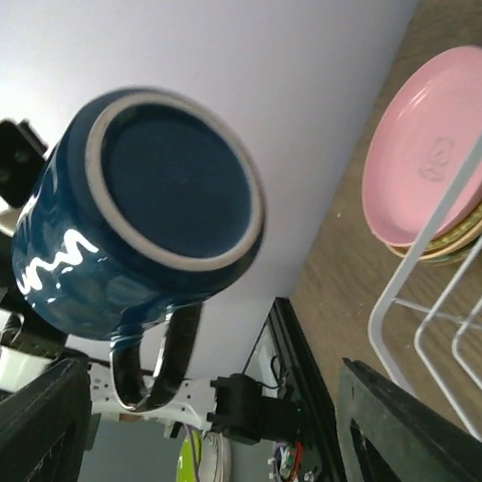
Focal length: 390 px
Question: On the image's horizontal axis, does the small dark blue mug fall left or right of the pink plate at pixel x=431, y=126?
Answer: left

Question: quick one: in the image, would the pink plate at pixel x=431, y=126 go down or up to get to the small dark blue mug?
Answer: down

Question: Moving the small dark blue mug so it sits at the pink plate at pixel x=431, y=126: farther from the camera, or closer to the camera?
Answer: farther

